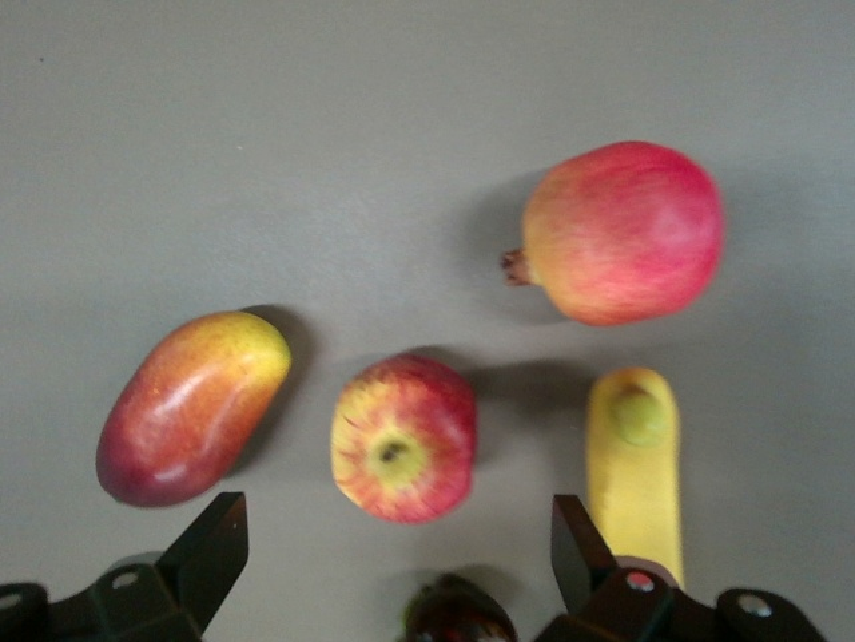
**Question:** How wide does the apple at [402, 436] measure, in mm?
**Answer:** 62 mm

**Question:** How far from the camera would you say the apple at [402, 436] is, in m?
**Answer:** Around 0.216 m.

